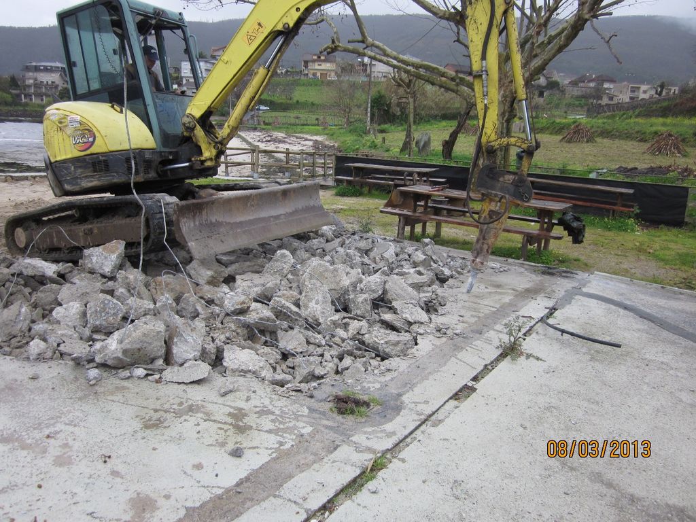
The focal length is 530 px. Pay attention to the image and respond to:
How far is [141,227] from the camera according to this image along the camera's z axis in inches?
213

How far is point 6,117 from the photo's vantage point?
193 ft

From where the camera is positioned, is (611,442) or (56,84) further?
(56,84)

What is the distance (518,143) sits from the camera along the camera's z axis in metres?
5.00

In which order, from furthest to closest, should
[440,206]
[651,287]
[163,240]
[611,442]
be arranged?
[440,206] → [651,287] → [163,240] → [611,442]

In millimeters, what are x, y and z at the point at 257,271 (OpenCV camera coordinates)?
(-1016, 119, 5926)

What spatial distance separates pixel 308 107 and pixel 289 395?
65.6 metres

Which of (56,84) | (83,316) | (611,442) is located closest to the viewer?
(611,442)

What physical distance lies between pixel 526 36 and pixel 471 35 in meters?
10.3

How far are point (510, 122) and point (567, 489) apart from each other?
12.8m

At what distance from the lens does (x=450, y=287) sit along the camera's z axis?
252 inches

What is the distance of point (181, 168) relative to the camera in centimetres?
620

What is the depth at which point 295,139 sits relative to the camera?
38969 mm

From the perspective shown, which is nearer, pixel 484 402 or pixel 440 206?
pixel 484 402

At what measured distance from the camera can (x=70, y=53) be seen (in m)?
6.11

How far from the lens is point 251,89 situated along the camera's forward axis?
605 cm

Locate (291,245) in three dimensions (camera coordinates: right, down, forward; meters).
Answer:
(-0.75, -0.20, 6.95)

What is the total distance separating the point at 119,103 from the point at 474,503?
5515 mm

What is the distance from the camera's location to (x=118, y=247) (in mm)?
5270

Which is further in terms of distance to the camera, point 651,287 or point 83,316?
point 651,287

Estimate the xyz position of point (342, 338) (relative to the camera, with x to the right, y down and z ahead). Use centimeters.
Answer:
(-4, 68, 459)

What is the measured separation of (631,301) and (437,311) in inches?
104

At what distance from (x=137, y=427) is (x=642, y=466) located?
3136mm
